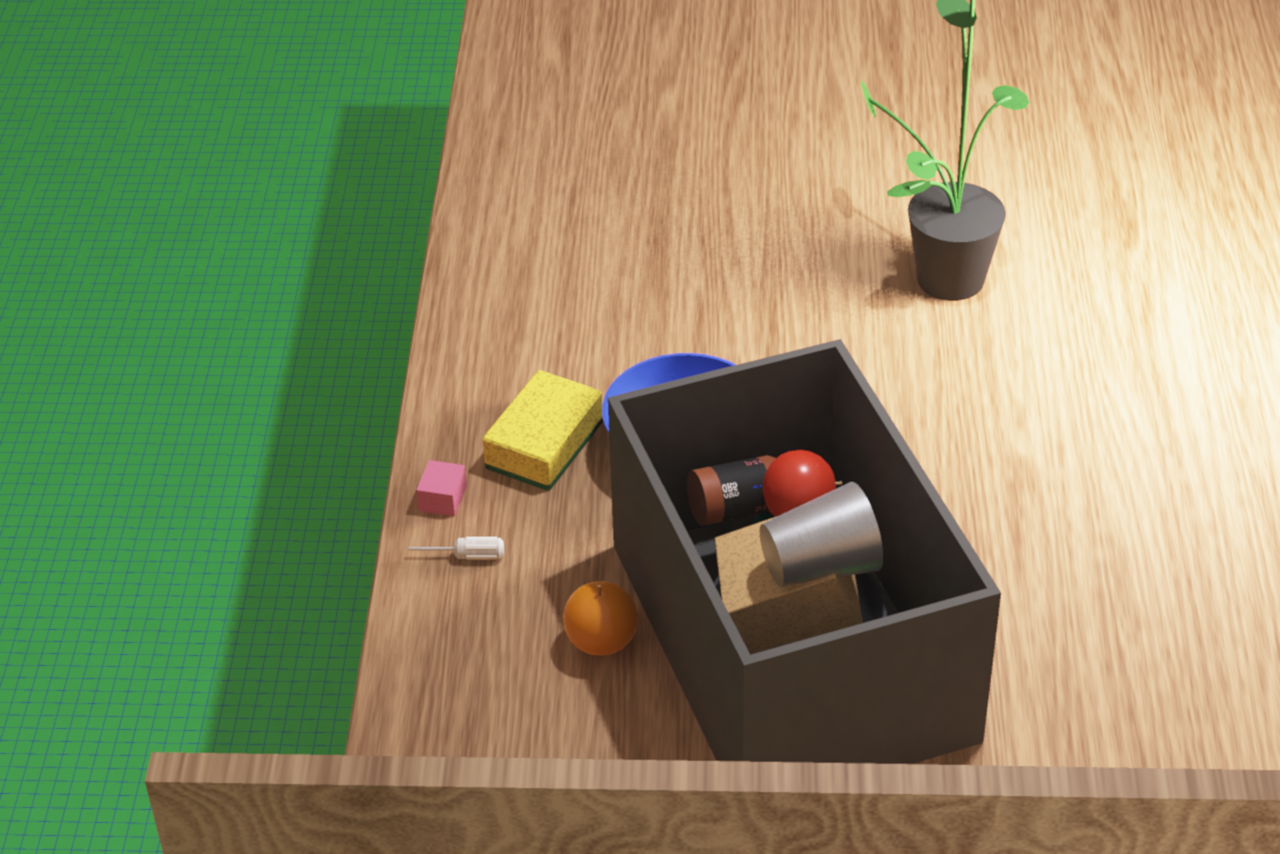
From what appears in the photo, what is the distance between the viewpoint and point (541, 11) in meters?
2.625

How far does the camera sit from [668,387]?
1924 millimetres

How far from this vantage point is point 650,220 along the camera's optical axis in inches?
92.70

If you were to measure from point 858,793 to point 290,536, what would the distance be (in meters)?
1.728

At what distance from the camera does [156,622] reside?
2813 mm

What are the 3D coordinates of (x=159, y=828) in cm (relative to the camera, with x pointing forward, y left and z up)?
(131.2, 26.1, -21.8)

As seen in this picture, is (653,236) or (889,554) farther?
(653,236)

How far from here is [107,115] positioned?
3.551m

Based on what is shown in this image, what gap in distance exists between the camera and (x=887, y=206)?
7.753ft

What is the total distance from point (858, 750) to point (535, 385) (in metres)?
0.487

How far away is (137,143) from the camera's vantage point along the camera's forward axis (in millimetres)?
3499

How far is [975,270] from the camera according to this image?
2229mm

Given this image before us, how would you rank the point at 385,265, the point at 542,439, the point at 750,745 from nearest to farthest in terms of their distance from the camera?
1. the point at 750,745
2. the point at 542,439
3. the point at 385,265

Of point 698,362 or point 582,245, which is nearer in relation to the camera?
point 698,362

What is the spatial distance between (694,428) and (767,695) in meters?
0.297

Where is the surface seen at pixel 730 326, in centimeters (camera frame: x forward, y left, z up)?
(223.7, -8.4, 9.3)

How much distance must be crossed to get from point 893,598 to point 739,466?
16.8cm
